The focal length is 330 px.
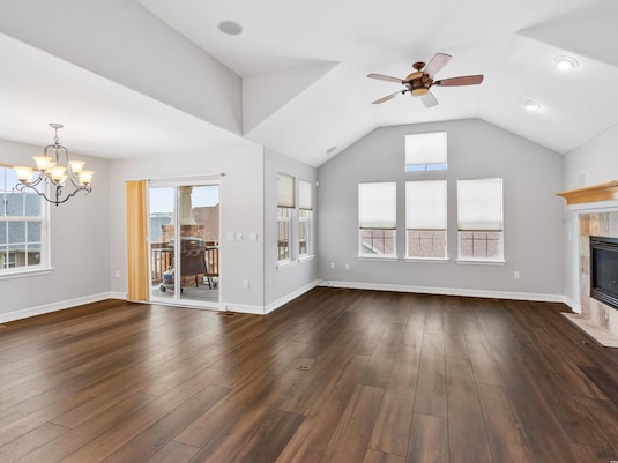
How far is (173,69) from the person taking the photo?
11.3ft

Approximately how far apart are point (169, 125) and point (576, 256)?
625 cm

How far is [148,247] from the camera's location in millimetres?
6015

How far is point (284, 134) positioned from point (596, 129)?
426cm

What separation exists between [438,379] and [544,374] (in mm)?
1025

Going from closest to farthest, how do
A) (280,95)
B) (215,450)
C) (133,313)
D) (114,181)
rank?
1. (215,450)
2. (280,95)
3. (133,313)
4. (114,181)

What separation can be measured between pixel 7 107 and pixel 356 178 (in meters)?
5.49

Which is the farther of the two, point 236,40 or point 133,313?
point 133,313

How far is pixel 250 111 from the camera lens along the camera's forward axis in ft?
14.8

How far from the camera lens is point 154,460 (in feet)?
6.47

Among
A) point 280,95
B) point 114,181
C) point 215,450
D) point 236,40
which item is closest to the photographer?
point 215,450

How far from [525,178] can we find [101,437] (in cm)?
689

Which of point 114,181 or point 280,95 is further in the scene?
point 114,181

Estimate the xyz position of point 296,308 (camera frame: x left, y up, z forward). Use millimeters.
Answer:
(209, -1290, 5438)

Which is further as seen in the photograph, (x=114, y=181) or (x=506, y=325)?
(x=114, y=181)

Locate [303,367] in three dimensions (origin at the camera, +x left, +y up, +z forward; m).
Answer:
(0.06, -1.35, 3.23)

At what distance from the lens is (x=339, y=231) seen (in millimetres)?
7172

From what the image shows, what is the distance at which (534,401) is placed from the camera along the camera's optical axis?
257 cm

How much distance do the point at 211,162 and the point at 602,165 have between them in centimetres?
565

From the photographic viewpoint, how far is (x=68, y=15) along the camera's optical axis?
97.9 inches

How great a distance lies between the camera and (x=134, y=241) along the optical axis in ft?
19.7

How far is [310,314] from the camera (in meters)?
5.09

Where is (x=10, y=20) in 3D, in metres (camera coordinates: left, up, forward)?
(1.97, 1.40, 2.18)
